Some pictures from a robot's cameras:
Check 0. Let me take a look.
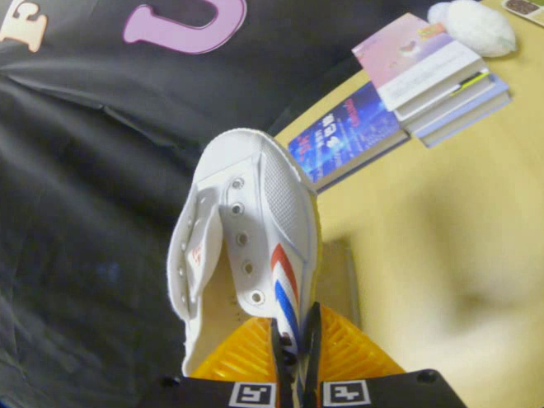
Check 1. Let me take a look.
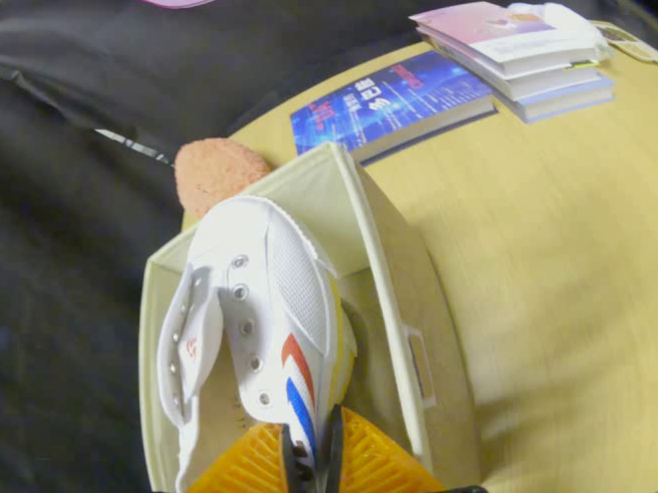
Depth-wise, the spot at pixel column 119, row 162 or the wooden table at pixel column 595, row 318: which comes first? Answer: wooden table at pixel column 595, row 318
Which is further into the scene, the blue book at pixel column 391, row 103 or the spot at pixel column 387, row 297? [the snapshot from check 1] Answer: blue book at pixel column 391, row 103
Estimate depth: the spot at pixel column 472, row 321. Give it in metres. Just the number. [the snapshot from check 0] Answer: 0.214
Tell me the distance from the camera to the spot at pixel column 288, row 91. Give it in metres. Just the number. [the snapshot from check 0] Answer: 0.741
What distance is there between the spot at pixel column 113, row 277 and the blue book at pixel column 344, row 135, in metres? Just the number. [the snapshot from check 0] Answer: 0.709
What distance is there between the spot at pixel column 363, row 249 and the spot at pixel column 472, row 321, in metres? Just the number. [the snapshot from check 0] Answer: 0.209
